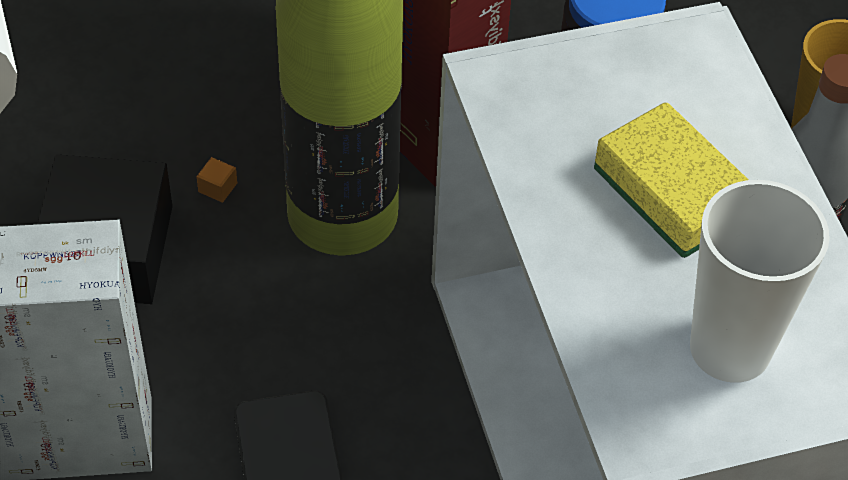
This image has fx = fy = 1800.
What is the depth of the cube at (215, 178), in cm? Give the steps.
Actual span ≈ 2.9 cm
Endpoints: (200, 172), (233, 187)
Span in pixels = √((233 - 200)² + (187 - 172)²) = 36 px
Distance from the camera = focal length · actual span / span in pixels = 1800 · 2.9 / 36 = 145.0 cm
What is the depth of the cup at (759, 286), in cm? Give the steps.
Actual span ≈ 6.1 cm
Endpoints: (699, 256), (798, 305)
Span in pixels = √((798 - 699)² + (305 - 256)²) = 110 px
Distance from the camera = focal length · actual span / span in pixels = 1800 · 6.1 / 110 = 99.8 cm
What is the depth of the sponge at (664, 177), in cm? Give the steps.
Actual span ≈ 6.2 cm
Endpoints: (634, 209), (704, 138)
Span in pixels = √((704 - 634)² + (209 - 138)²) = 100 px
Distance from the camera = focal length · actual span / span in pixels = 1800 · 6.2 / 100 = 111.6 cm
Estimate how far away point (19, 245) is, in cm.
113.2
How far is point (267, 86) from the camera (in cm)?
150.5
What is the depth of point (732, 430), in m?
1.02
